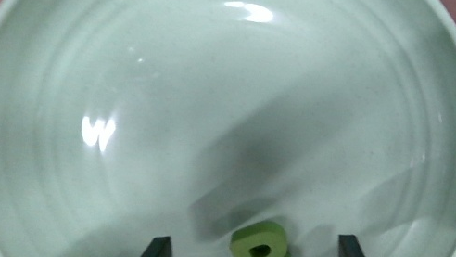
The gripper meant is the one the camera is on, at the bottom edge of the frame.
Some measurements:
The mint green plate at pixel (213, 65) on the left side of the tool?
Yes.
